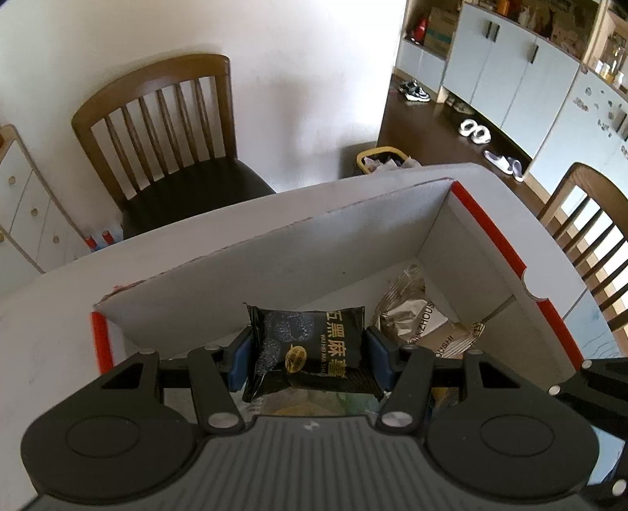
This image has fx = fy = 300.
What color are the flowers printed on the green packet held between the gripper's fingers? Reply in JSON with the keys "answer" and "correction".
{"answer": null, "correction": "The packet between the gripper's fingers is black, not green, and it has gold lettering."}
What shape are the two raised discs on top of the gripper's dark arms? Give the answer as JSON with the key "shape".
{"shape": "circular"}
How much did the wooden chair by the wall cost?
The photo can't show what the chair cost, so I can't tell.
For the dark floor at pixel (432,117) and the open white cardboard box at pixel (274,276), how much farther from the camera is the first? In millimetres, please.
1821 mm
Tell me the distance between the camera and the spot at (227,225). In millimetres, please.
315 mm
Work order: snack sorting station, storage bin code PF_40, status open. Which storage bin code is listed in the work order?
The listed storage bin code is PF_40.
